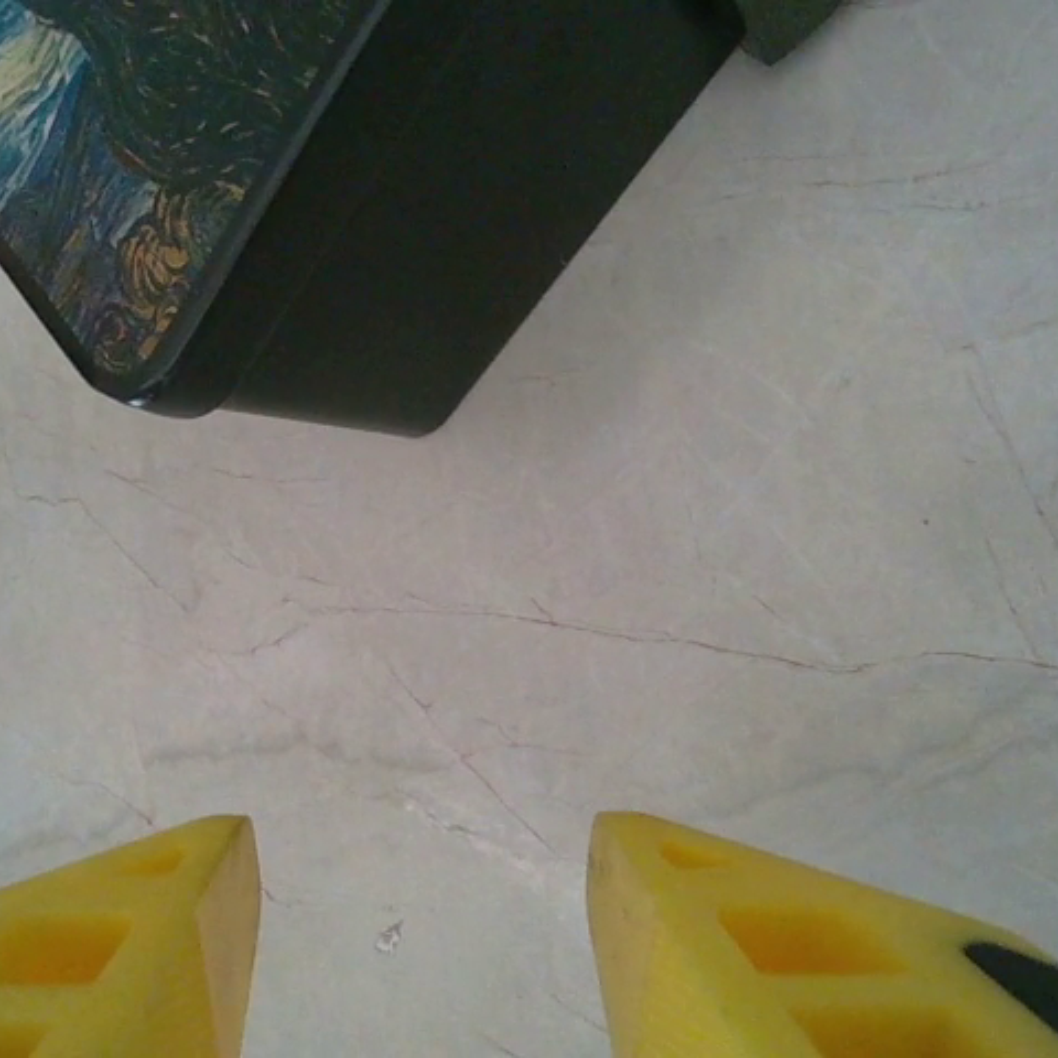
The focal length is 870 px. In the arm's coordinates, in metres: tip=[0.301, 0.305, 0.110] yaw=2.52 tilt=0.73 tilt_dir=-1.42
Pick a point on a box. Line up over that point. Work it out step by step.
Box: pixel (441, 199)
Going straight down, the gripper lands at: (673, 720)
Gap right in the image ≈ -0.020 m
Gap up in the image ≈ 0.091 m
Image right, in the arm's axes = (cos(yaw), sin(yaw)) = (cos(2.52), sin(2.52)) = (-0.813, 0.582)
Image up, in the arm's axes = (-sin(yaw), cos(yaw)) = (-0.582, -0.813)
Move = gap right × image right + gap up × image up = -0.020 × (-0.813, 0.582) + 0.091 × (-0.582, -0.813) = (-0.037, -0.086) m
Target = tip + move = (0.301, 0.305) + (-0.037, -0.086) = (0.264, 0.219) m
Length of the move = √((-0.037)² + (-0.086)²) = 0.094 m
Lined up before moving (within 0.02 m)? 0.094 ≥ 0.02, so no
